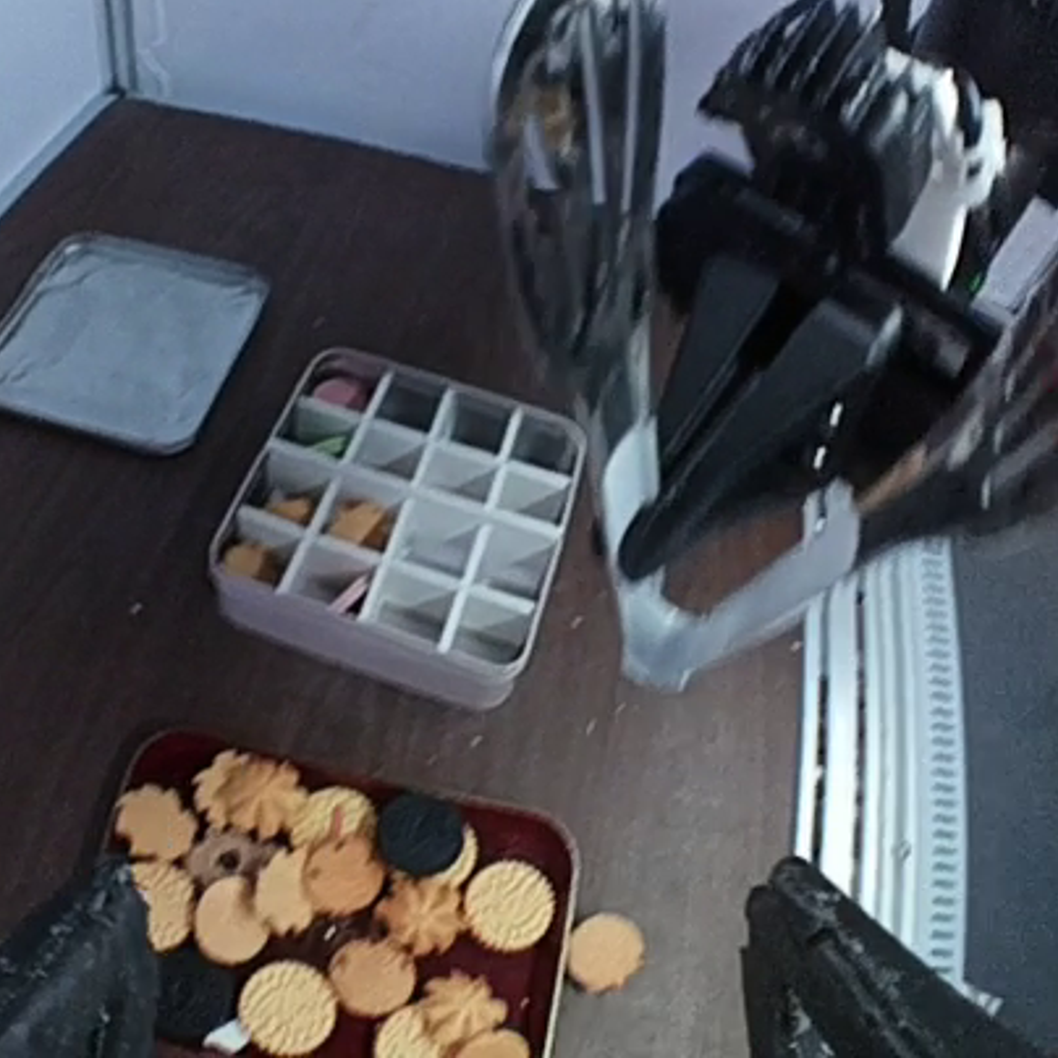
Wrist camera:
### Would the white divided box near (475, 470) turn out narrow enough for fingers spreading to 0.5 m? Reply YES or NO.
YES

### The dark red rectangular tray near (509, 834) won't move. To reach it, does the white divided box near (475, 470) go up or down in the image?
down

